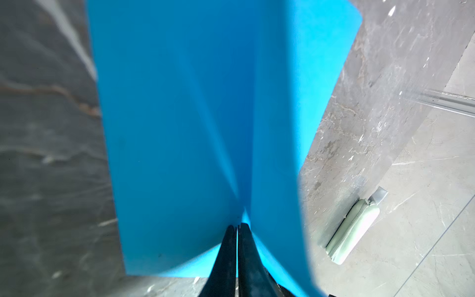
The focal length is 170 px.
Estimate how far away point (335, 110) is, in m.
0.11
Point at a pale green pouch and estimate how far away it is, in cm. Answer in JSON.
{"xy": [352, 226], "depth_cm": 39.2}
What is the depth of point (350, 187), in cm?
26.9
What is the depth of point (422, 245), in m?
0.49
